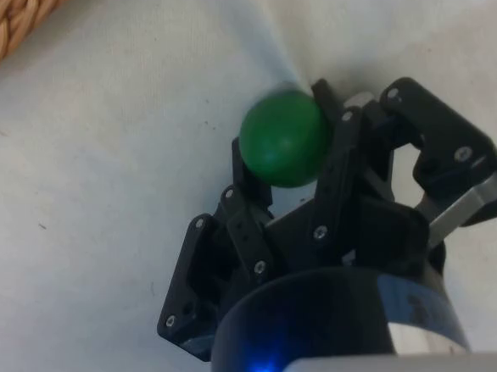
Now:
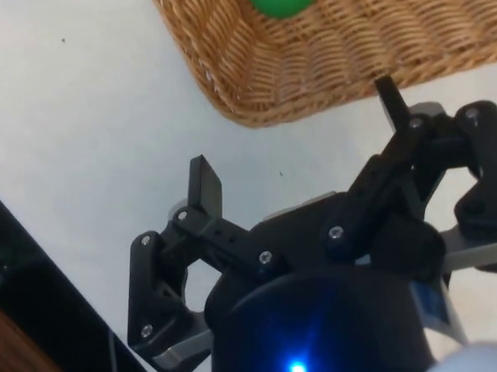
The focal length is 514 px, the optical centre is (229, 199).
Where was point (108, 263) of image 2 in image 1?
out of view
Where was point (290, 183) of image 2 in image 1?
[65, 234]
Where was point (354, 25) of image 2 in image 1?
out of view
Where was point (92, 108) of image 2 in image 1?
out of view
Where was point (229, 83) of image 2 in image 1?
out of view
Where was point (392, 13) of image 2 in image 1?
out of view
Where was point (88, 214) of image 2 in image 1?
out of view
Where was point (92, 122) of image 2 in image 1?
out of view
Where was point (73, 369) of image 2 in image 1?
out of view
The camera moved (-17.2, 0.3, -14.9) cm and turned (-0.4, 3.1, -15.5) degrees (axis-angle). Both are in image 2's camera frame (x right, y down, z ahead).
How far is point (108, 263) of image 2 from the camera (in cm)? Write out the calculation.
In image 1: out of view, so can't triangulate
Depth: about 58.0 cm
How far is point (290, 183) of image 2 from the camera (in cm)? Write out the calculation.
In image 1: (65, 234)
Lens distortion: small
Corrected for the turn = (65, 234) rotated by (0.4, -3.1, 15.5) degrees = (31, 181)
Parallax in x = 31 - 290 = -259 px
Pixels from centre = 31 - 229 = -198 px
Depth = (focal length * move right - pixels from centre * move ahead) / parallax = (514 * (-17.2) - (-198) * (-14.9)) / (-259) = (-8840.8 - 2950.2) / (-259) = -11791 / (-259) = 45.5 cm
